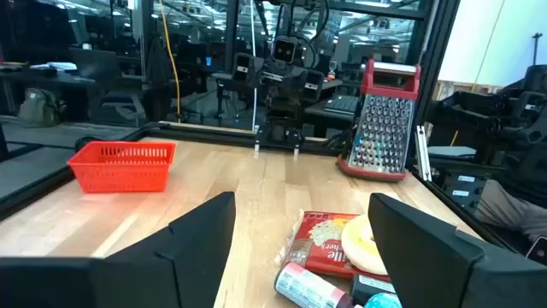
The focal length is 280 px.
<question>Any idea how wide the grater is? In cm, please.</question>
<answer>12.8</answer>
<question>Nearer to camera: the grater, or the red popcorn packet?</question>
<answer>red popcorn packet</answer>
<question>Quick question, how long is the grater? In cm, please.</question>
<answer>25.7</answer>
